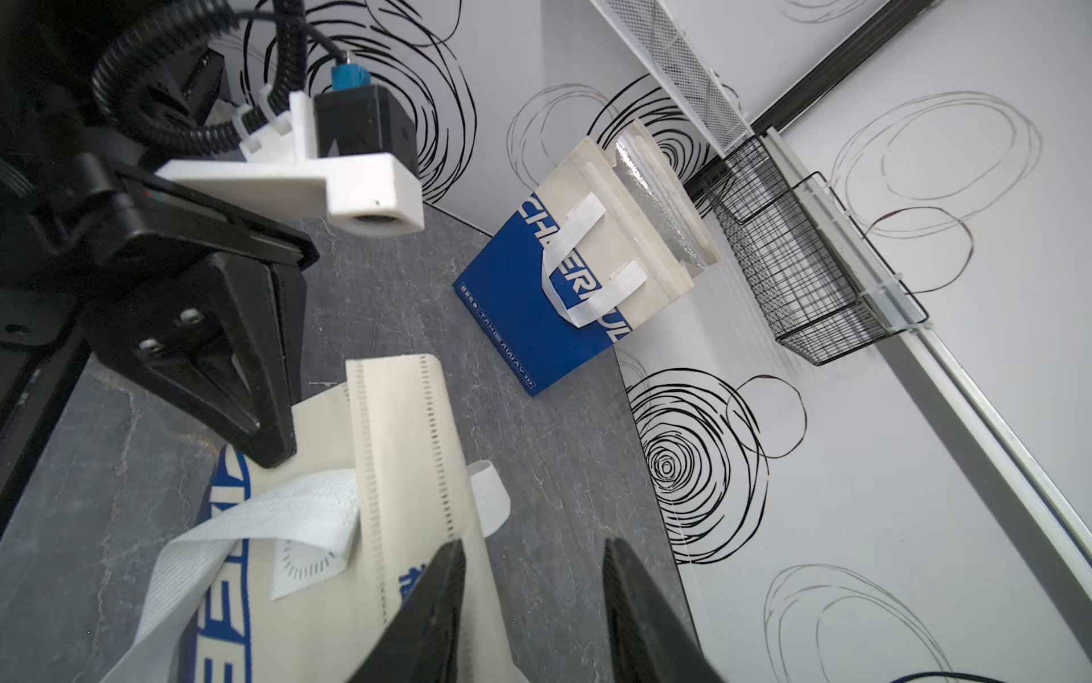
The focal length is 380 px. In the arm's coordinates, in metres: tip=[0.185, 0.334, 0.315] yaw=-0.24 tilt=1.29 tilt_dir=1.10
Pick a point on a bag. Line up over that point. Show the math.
Bag: pixel (402, 473)
Spot straight below the gripper: (271, 658)
Error right in the image ≈ -0.023 m, after correcting for the viewing angle (in raw pixels, the point is right of the landing spot)
Error up in the image ≈ 0.030 m
Image right, in the arm's axes = (cos(yaw), sin(yaw)) = (cos(-0.24), sin(-0.24)) = (0.971, -0.238)
Image up, in the arm's axes = (-sin(yaw), cos(yaw)) = (0.238, 0.971)
Move = error right * image right + error up * image up = -0.023 * (0.971, -0.238) + 0.030 * (0.238, 0.971) = (-0.015, 0.035) m
Goal = tip + move = (0.185, 0.334) + (-0.015, 0.035) = (0.170, 0.369) m
Length of the move = sqrt((-0.015)^2 + 0.035^2) = 0.038 m
Lined up to begin with (within 0.02 m)? 0.038 >= 0.02, so no
